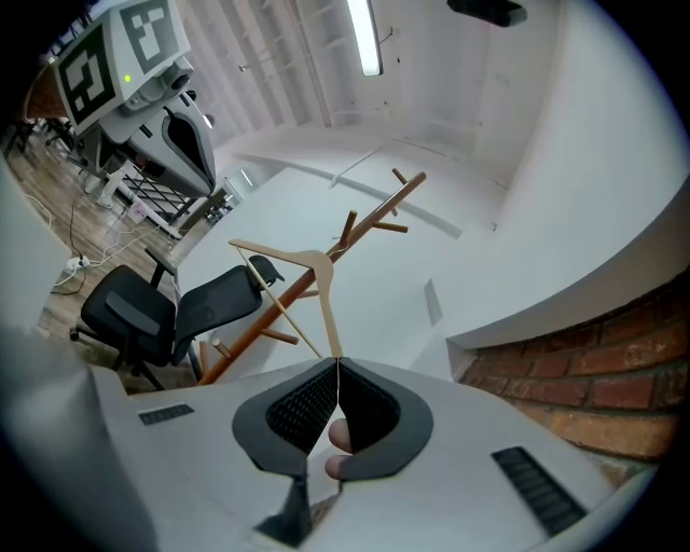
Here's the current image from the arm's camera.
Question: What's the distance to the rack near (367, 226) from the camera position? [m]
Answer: Its depth is about 0.414 metres.

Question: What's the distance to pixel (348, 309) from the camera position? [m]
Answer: Its depth is about 0.905 metres.

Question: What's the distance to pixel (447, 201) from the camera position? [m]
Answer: Its depth is about 1.031 metres.

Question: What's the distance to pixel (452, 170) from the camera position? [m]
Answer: Its depth is about 1.150 metres.

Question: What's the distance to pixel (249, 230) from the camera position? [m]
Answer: Its depth is about 1.402 metres.

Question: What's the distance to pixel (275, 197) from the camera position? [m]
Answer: Its depth is about 1.539 metres.

